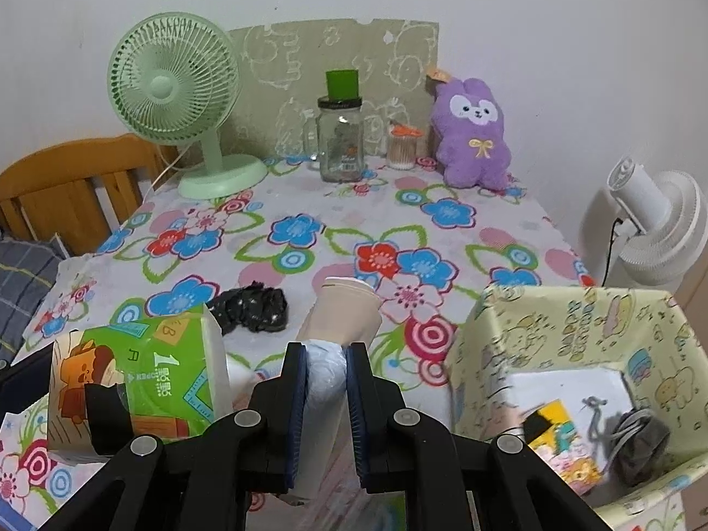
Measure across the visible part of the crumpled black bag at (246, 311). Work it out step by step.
True span: about 3.9 cm
Edges: (246, 286), (247, 329)
Span in the image = sqrt((247 - 246)^2 + (329 - 286)^2) = 43 px
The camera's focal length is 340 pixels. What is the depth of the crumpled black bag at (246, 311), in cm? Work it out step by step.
Depth = focal length * true span / span in the image = 340 * 3.9 / 43 = 30.8 cm
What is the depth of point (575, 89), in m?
0.48
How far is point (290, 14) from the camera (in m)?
0.49
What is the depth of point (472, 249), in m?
0.38
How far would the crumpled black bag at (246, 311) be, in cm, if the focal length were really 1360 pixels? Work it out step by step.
Depth = focal length * true span / span in the image = 1360 * 3.9 / 43 = 123.3 cm
